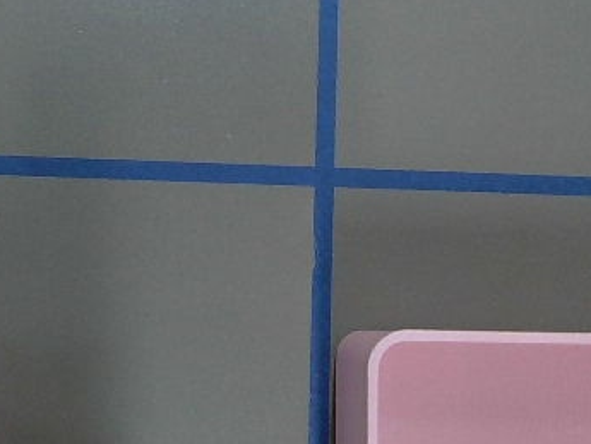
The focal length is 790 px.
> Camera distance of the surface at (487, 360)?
420 millimetres
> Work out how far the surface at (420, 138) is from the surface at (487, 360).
118 millimetres
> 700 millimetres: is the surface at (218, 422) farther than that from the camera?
nope
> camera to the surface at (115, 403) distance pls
392 millimetres
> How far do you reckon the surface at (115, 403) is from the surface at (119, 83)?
162 millimetres
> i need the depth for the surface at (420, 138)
420 millimetres
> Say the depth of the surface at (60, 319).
389 millimetres
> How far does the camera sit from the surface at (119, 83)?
398 millimetres
